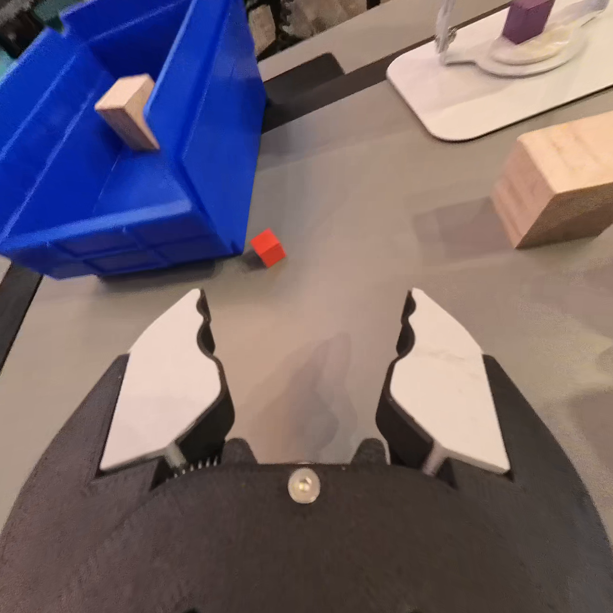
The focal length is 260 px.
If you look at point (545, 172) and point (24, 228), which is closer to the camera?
point (545, 172)

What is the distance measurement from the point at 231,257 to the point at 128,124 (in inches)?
8.04

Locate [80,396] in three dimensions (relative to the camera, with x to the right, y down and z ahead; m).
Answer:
(-0.200, 0.080, 0.228)

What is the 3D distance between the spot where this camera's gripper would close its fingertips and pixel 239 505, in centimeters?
10.8

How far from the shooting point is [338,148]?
0.892 ft

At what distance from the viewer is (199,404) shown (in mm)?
68

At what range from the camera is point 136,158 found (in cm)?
32.0

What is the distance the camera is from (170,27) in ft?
0.973

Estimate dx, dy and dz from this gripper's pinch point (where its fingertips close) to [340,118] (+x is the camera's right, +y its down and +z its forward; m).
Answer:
(0.038, -0.203, 0.149)

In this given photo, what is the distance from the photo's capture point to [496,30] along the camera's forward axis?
27.3cm

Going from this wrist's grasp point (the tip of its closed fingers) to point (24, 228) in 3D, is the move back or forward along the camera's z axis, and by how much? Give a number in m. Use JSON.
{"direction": "forward", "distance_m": 0.095}

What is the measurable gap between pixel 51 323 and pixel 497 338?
413mm

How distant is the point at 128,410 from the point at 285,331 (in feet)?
0.456

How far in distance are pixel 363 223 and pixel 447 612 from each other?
0.223m

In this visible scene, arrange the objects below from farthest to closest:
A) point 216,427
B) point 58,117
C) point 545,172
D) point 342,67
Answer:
point 342,67 > point 58,117 > point 545,172 > point 216,427

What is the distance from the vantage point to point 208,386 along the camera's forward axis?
0.073 meters

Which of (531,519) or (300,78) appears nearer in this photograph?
(531,519)

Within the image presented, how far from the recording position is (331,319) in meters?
0.197

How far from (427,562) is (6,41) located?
1.779 metres

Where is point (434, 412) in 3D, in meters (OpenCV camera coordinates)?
(0.033, 0.027, 0.066)

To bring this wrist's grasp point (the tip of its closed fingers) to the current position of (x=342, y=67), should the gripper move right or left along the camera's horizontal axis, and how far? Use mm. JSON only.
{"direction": "right", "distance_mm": 46}

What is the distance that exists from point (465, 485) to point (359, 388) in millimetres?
120

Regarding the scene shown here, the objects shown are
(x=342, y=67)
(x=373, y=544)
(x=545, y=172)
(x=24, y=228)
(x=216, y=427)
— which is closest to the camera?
(x=373, y=544)

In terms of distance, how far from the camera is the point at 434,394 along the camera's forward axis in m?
0.071

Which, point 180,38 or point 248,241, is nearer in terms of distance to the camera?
point 180,38

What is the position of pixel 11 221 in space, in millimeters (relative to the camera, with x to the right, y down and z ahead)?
(-266, -77, 232)

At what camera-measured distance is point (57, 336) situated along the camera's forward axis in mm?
267
